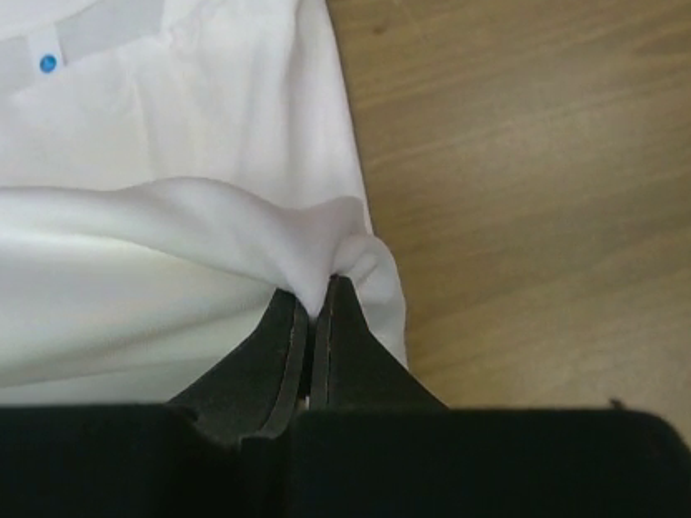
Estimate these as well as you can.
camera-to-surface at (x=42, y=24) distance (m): 0.297
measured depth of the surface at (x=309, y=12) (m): 0.277
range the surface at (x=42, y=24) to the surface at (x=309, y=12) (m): 0.129
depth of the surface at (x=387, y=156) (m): 0.287
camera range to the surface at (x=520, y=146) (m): 0.281
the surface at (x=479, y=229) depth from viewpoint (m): 0.286
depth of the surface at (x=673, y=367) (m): 0.283
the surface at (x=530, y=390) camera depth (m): 0.290
